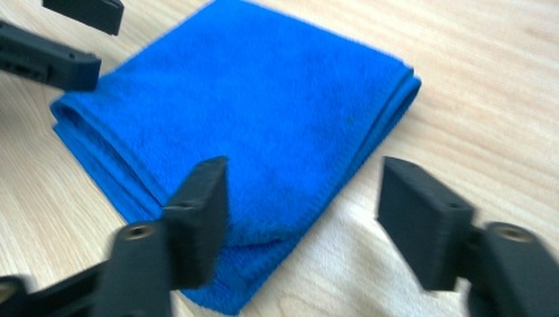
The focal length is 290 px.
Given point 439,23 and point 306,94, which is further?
point 439,23

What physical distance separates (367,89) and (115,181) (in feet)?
0.441

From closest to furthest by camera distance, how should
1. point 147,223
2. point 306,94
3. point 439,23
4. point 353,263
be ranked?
point 147,223 < point 353,263 < point 306,94 < point 439,23

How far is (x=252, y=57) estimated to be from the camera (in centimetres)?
17.1

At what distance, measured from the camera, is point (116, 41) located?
0.223m

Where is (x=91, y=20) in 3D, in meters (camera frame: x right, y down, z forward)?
(-0.117, -0.086, 0.177)

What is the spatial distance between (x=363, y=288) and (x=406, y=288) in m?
0.018

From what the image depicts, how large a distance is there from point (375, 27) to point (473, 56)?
0.216 feet

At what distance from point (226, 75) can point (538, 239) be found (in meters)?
0.151

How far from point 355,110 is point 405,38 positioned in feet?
0.306

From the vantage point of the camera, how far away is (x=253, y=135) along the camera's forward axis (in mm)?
145

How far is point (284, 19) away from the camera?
0.592 ft

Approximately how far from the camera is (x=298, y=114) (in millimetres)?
147

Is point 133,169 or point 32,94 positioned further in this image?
point 32,94

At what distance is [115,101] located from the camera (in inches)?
6.08

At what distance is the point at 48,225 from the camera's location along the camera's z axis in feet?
0.484

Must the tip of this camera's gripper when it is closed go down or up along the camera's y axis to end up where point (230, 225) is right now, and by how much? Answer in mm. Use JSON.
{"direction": "down", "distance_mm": 20}

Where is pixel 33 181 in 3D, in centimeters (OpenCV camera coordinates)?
(-14.0, 1.3, 16.3)

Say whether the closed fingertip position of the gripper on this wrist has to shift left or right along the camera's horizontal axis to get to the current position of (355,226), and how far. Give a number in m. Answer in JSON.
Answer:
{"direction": "right", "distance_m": 0.026}

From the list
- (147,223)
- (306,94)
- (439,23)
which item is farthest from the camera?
(439,23)

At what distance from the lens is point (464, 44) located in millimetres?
184

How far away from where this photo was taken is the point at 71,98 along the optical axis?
0.492 feet

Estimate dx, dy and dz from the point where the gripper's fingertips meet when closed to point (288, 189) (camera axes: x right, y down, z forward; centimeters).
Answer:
(-0.5, 0.7, 1.4)

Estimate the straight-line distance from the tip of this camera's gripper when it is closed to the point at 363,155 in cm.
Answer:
3.7

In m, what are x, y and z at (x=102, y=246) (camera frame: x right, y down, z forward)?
(-0.086, 0.043, 0.139)

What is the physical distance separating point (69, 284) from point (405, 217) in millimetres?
83

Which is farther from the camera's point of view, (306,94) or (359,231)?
(306,94)
